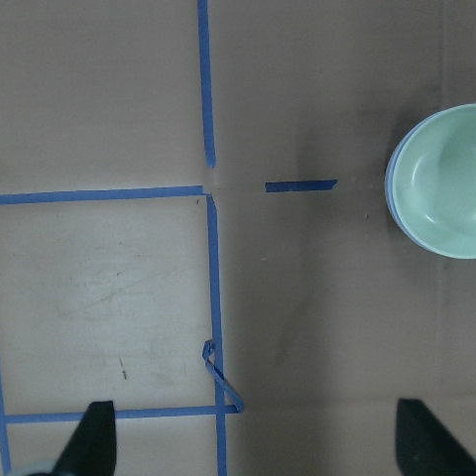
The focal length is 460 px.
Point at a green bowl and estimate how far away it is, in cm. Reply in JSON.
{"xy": [466, 178], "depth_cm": 46.2}
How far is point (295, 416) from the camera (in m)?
0.50
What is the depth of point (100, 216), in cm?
47.3
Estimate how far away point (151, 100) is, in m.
0.46
